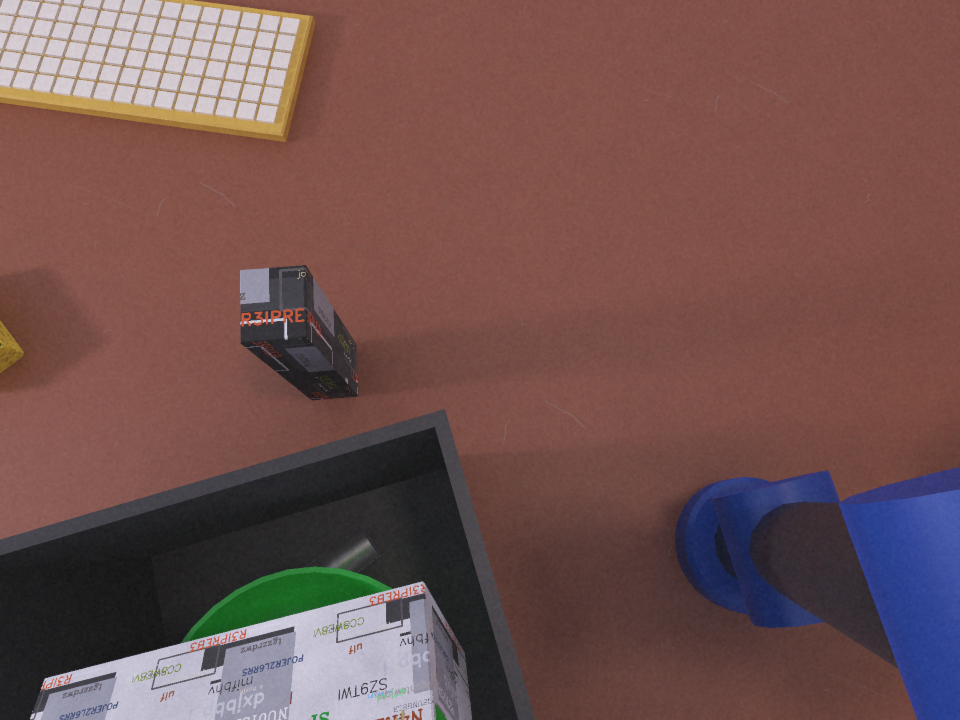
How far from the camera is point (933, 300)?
1.953ft

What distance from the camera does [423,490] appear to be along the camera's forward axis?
55.0cm

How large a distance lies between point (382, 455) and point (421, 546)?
0.593 feet

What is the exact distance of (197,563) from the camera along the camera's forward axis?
535 millimetres

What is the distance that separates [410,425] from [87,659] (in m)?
0.266

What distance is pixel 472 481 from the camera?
555mm

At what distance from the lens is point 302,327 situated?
1.308 ft

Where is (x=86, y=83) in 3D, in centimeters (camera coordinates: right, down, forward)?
(-36.1, -25.3, 62.4)

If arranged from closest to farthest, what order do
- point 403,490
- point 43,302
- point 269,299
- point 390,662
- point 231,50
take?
point 390,662 → point 269,299 → point 403,490 → point 43,302 → point 231,50

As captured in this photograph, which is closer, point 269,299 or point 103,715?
point 103,715

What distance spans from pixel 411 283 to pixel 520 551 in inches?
9.61

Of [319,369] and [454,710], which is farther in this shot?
[319,369]

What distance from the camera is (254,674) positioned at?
0.300m

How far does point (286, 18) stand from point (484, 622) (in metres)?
0.569

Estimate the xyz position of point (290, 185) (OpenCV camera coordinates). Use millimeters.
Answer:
(-172, -159, 619)

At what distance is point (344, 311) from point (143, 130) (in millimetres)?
262

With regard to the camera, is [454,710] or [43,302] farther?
[43,302]

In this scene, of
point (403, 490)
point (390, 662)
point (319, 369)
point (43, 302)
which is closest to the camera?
point (390, 662)

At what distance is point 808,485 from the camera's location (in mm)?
425

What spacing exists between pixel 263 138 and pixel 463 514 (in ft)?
1.470

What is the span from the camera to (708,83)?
2.124 feet

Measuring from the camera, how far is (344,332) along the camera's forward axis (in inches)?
20.74

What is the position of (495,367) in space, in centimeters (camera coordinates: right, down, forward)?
(1.3, 0.6, 57.8)
